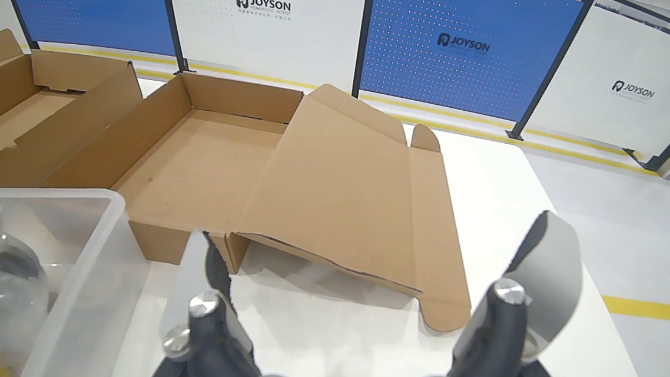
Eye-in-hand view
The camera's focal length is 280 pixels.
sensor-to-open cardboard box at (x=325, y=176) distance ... 35 cm
